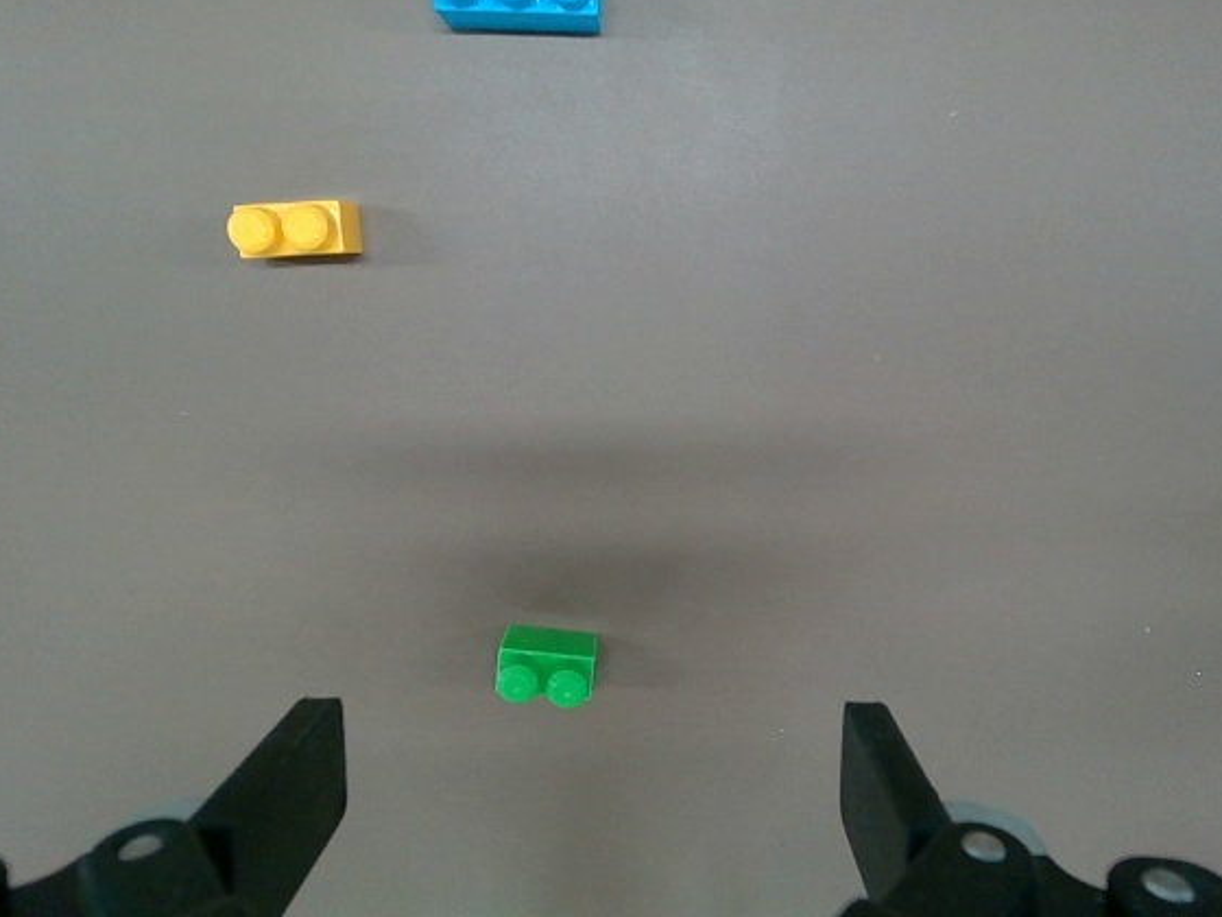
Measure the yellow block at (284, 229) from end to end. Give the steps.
Real size ≈ 7.3 cm
Edges: (227, 232), (358, 227)
Apparent size = √((358 - 227)² + (232 - 227)²) = 131 px
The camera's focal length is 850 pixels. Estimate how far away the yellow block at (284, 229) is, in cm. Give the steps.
Distance = focal length × real size / apparent size = 850 × 7.3 / 131 = 47.4 cm
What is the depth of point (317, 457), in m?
0.560
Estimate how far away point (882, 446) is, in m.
0.569
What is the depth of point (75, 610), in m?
0.575
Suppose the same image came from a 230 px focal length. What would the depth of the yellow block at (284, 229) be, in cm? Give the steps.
Distance = focal length × real size / apparent size = 230 × 7.3 / 131 = 12.8 cm
